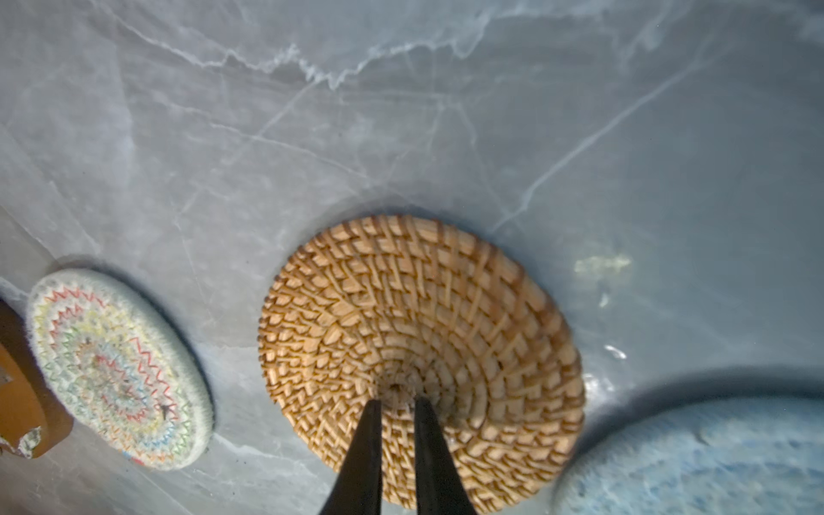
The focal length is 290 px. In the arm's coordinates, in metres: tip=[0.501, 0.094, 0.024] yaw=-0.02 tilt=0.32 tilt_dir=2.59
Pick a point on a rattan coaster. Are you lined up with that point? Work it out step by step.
Rattan coaster: pixel (401, 312)
Where the gripper would land: (401, 406)
Offset right in the picture ~ -0.001 m
Offset up in the picture ~ 0.033 m
Picture right, in the arm's axes = (cos(yaw), sin(yaw)) = (cos(-0.02), sin(-0.02)) = (1.000, -0.020)
Picture up, in the arm's axes = (-sin(yaw), cos(yaw)) = (0.020, 1.000)
Move = offset right * picture right + offset up * picture up = -0.001 * (1.000, -0.020) + 0.033 * (0.020, 1.000) = (0.000, 0.033) m
Goal = tip + move = (0.501, 0.094) + (0.000, 0.033) = (0.501, 0.127) m
Distance to move = sqrt(0.000**2 + 0.033**2) = 0.033 m
Lined up (within 0.02 m)? 0.033 >= 0.02, so no
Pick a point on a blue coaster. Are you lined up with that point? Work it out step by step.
Blue coaster: pixel (728, 456)
Where the gripper would land: (401, 406)
Offset right in the picture ~ 0.087 m
Offset up in the picture ~ 0.006 m, ignoring height (the point only appears below the landing spot because of the viewpoint)
Picture right, in the arm's axes = (cos(yaw), sin(yaw)) = (cos(-0.02), sin(-0.02)) = (1.000, -0.020)
Picture up, in the arm's axes = (-sin(yaw), cos(yaw)) = (0.020, 1.000)
Move = offset right * picture right + offset up * picture up = 0.087 * (1.000, -0.020) + 0.006 * (0.020, 1.000) = (0.087, 0.004) m
Goal = tip + move = (0.501, 0.094) + (0.087, 0.004) = (0.588, 0.098) m
Distance to move = sqrt(0.087**2 + 0.004**2) = 0.087 m
Lined up (within 0.02 m)? 0.087 >= 0.02, so no
